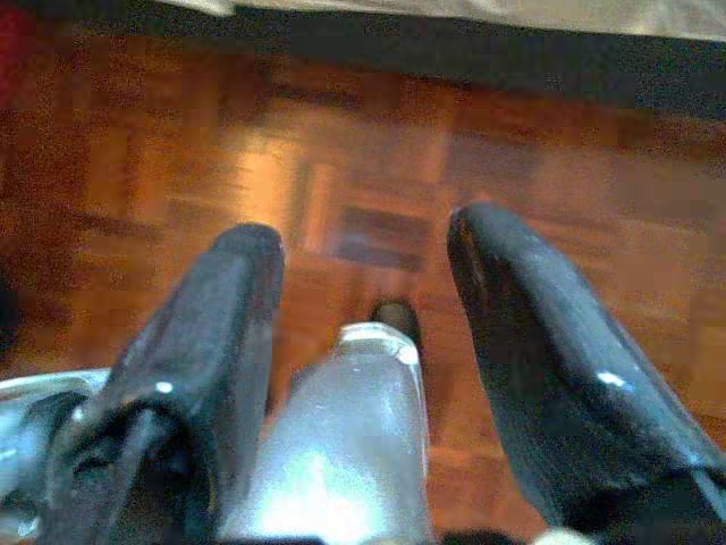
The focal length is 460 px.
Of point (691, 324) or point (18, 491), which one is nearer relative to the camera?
point (18, 491)

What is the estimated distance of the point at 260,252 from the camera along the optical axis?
3.06 inches

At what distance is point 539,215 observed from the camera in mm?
662

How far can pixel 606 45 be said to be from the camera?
1.462 feet

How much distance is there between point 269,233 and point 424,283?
23.41 inches

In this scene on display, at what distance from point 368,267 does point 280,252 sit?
0.578m

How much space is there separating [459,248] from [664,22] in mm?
452

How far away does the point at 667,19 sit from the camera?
0.394m

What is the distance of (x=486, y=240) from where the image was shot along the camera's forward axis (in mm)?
78

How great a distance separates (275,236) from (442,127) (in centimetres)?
61.7

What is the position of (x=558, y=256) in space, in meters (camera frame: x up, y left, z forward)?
(0.002, -0.030, 0.068)

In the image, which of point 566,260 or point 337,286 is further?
point 337,286

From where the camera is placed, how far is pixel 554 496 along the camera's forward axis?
64mm

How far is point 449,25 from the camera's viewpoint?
0.424m

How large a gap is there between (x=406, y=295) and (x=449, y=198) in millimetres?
157

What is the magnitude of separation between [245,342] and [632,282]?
0.725 metres

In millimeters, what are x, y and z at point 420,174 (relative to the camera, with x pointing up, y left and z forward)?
(139, -90, 663)

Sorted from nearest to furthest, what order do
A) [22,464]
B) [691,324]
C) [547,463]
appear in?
[547,463] → [22,464] → [691,324]

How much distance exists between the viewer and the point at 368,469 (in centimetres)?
14.7

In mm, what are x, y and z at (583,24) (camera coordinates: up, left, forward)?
(222, -205, 406)

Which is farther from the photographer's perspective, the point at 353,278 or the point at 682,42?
the point at 353,278

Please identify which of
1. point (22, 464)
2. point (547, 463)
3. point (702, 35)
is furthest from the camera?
point (702, 35)

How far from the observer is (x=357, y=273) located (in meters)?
0.673
